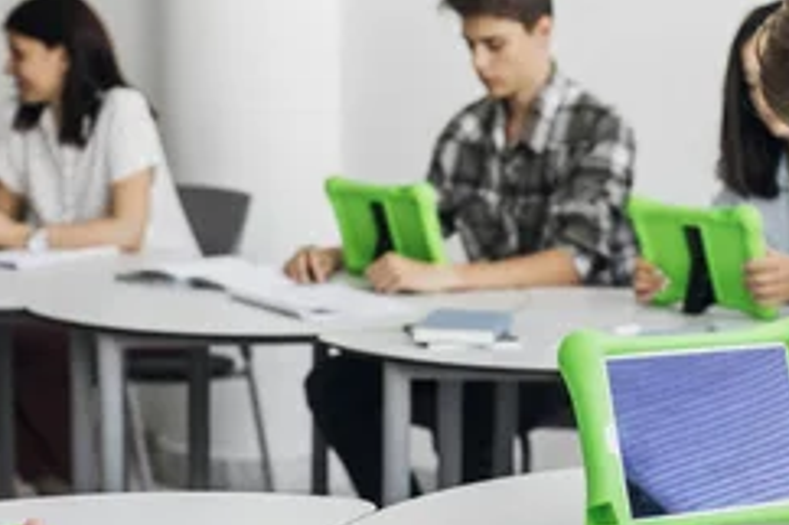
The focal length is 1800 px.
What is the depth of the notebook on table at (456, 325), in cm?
305.5
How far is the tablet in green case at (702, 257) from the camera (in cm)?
330.5
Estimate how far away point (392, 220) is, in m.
3.67
